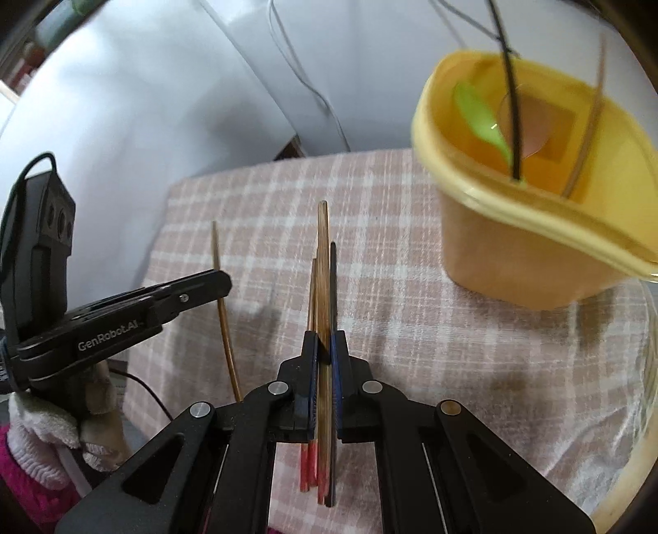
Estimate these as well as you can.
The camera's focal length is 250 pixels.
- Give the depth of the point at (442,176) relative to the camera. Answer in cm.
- 7.4 centimeters.
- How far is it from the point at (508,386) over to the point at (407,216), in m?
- 0.168 meters.
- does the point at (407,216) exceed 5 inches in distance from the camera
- Yep.
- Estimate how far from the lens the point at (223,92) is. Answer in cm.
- 33.8 centimeters.
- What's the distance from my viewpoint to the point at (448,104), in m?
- 0.095 meters.
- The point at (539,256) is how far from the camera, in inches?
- 2.9 inches.
